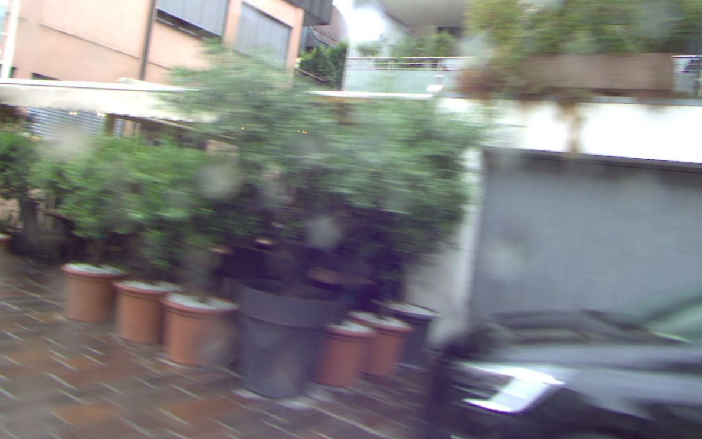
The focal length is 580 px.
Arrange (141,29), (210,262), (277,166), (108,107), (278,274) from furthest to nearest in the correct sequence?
1. (141,29)
2. (108,107)
3. (278,274)
4. (210,262)
5. (277,166)

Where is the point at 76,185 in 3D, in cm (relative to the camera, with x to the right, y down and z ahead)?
(-224, -27, 474)

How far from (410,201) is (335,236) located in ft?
2.05

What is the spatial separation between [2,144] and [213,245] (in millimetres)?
3785

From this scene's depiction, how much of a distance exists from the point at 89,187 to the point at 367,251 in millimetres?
2285

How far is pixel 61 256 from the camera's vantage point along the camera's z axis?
8.03 meters

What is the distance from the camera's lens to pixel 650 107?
5281 mm

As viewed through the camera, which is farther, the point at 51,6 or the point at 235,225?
the point at 51,6

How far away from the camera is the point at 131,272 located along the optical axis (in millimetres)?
8672

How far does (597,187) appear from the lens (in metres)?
5.74

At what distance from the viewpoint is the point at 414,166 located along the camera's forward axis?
12.9ft

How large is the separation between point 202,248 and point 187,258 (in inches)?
9.0

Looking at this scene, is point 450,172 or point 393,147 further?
point 450,172

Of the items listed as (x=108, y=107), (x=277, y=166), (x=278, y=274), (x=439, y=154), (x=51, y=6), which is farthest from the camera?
(x=51, y=6)

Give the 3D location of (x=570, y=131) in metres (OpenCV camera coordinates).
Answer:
(2.13, -0.83, 5.63)

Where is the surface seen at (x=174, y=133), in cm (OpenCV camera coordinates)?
(-130, -61, 426)

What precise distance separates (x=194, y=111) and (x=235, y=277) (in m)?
3.84

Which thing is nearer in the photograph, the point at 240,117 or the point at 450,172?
the point at 240,117

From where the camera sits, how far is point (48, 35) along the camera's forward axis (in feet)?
39.7

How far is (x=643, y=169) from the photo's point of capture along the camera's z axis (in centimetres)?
550

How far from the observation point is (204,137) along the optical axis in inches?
144

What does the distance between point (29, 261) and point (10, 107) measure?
2.06 m

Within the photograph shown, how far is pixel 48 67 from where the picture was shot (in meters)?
12.2
